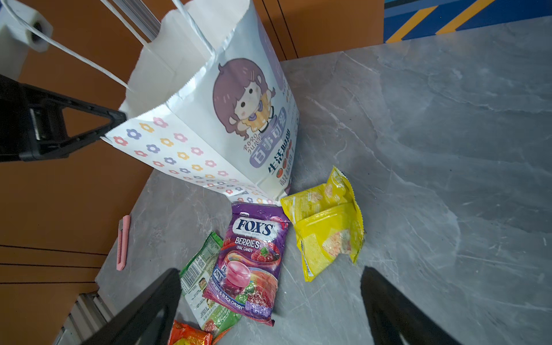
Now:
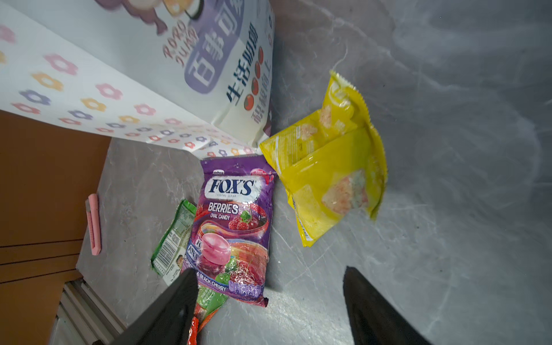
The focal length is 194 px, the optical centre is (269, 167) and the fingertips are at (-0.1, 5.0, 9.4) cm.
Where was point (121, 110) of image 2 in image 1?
[209, 172]
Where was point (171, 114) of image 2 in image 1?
[235, 177]
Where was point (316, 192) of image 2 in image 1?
[318, 239]
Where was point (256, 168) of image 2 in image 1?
[275, 215]
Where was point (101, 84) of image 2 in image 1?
[208, 160]
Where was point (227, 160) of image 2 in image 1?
[252, 206]
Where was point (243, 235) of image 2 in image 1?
[261, 265]
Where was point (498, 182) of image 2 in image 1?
[437, 250]
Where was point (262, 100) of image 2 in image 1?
[287, 171]
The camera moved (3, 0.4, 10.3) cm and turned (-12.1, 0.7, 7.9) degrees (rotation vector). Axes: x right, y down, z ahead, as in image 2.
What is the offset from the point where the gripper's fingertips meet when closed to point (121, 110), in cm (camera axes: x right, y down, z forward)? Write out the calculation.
Match in image 1: (209, 172)
Lens distortion: small
Without the rotation = (209, 172) rotated by (12.1, -0.7, -7.9) degrees = (204, 139)
Disparity in x = 204 − 121 = 83 px
Pixels from centre = 204 − 269 = -65 px
Depth = (focal length × move right − pixels from centre × move ahead) ÷ disparity = (194 × 3 − (-65) × 10.3) ÷ 83 = (582 − (-669.5)) ÷ 83 = 1251.5 ÷ 83 = 15.1 cm
Right of the camera ≈ -11.6 cm
Down from the camera ≈ -4.2 cm
Offset = (right, down, depth) − fingertips = (-11.6, -4.2, 15.1) − (-0.1, 5.0, 9.4) = (-11.5, -9.2, 5.7) cm
Between the fingers? no
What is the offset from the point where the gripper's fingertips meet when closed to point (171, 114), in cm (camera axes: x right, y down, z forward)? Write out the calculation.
Match in image 1: (235, 177)
Lens distortion: small
Without the rotation = (235, 177) rotated by (12.1, -0.7, -7.9) degrees = (231, 141)
Disparity in x = 231 − 171 = 60 px
Pixels from centre = 231 − 269 = -38 px
Depth = (focal length × move right − pixels from centre × move ahead) ÷ disparity = (194 × 3 − (-38) × 10.3) ÷ 60 = (582 − (-391.4)) ÷ 60 = 973.4 ÷ 60 = 16.2 cm
Right of the camera ≈ -8.2 cm
Down from the camera ≈ -4.1 cm
Offset = (right, down, depth) − fingertips = (-8.2, -4.1, 16.2) − (-0.1, 5.0, 9.4) = (-8.1, -9.1, 6.8) cm
Between the fingers? no
